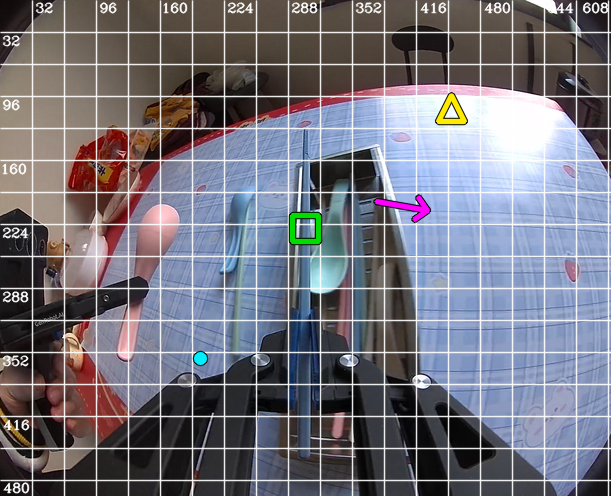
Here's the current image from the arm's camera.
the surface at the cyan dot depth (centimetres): 23.4
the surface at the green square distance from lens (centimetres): 14.7
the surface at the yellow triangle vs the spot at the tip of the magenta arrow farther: surface at the yellow triangle
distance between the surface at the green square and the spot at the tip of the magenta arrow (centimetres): 14.7
